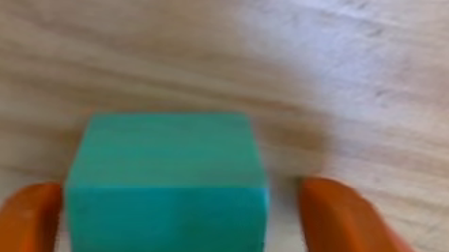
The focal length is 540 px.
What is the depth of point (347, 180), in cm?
14.6
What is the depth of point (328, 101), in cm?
13.6
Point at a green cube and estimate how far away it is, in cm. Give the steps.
Position in the image: (166, 190)
Edges: (69, 226), (266, 223)
Size in pixels = √((266 − 69)² + (226 − 223)²) = 197 px
Actual size ≈ 3.9 cm
Distance from the camera = focal length × actual size / size in pixels = 540 × 3.9 / 197 = 10.7 cm
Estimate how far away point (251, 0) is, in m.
0.126
